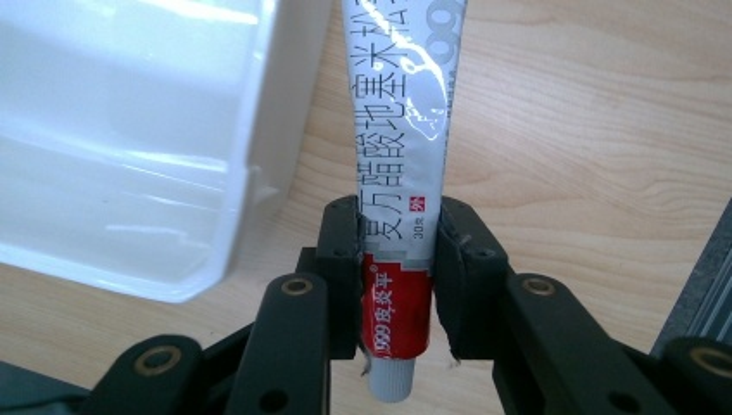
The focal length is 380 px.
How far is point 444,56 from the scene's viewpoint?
0.080 metres

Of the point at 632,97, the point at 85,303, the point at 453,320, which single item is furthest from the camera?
the point at 85,303

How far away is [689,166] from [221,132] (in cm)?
30.1

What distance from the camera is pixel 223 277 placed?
26.1 centimetres

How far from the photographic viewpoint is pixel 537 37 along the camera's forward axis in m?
0.228

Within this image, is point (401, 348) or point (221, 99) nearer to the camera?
point (401, 348)

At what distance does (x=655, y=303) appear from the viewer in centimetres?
25.2

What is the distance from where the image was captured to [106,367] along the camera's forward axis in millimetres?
280

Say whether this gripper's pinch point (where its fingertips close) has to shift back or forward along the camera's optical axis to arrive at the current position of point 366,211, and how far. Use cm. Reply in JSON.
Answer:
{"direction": "back", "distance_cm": 2.2}

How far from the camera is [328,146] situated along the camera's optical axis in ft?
0.803

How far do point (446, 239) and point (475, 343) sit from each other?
2.3 cm

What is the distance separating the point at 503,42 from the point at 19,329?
0.395 m

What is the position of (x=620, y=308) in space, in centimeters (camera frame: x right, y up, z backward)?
(17.4, -6.9, -25.4)

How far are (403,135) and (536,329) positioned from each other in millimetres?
47

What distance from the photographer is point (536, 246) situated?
25.0 centimetres

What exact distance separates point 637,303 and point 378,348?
0.239 metres

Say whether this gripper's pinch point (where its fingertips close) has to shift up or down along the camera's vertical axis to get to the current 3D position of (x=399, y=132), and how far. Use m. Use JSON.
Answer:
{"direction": "up", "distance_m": 0.023}

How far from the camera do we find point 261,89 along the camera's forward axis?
8.79 inches

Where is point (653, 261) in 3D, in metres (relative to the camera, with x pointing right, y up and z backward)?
(0.192, -0.037, -0.248)

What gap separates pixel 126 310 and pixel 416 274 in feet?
0.865

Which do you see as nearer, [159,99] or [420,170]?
[420,170]

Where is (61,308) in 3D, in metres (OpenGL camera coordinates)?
(-0.223, -0.075, -0.273)

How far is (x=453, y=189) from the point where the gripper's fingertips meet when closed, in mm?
143

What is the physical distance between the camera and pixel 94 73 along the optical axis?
9.53 inches

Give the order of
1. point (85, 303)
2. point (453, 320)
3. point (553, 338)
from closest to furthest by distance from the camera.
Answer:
1. point (553, 338)
2. point (453, 320)
3. point (85, 303)

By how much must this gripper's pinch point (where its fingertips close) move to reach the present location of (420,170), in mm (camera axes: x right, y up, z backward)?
(4, 15, 26)

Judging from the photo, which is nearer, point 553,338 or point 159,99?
point 553,338
